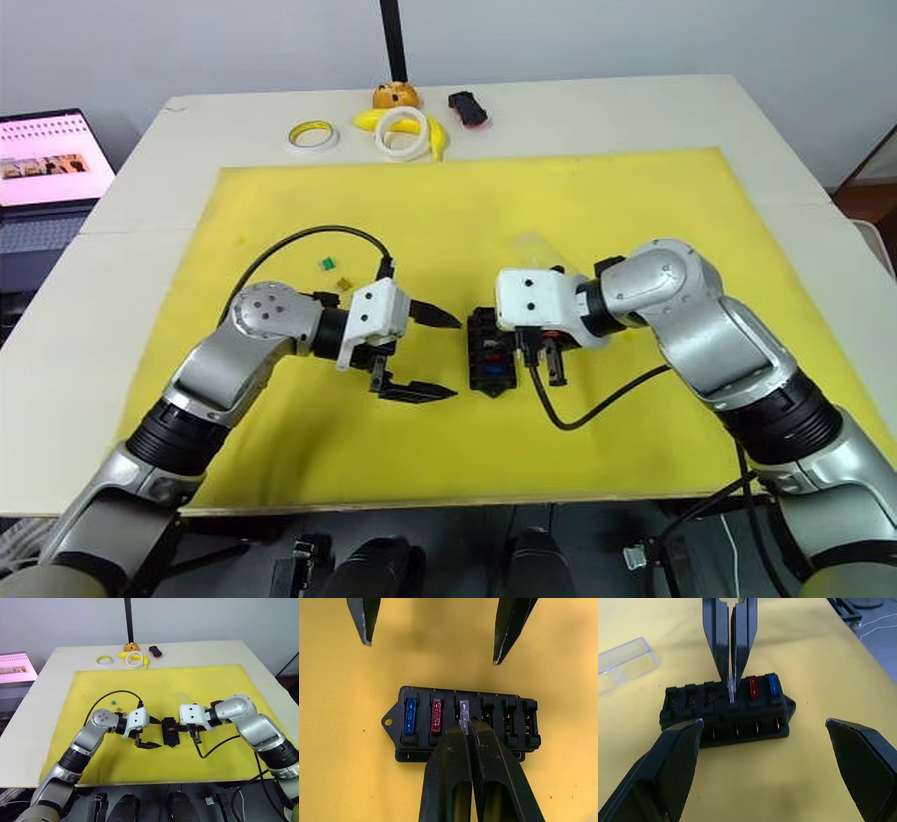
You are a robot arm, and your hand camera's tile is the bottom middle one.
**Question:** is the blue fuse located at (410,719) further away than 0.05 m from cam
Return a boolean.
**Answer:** true

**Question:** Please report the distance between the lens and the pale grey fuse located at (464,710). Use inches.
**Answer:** 4.3 in

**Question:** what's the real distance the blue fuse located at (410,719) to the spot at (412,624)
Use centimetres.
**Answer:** 8.3 cm

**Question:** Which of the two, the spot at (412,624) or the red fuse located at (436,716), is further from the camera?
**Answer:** the spot at (412,624)

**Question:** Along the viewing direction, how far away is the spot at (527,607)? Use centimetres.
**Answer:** 8.8 cm

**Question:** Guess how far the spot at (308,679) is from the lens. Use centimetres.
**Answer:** 12.1 cm

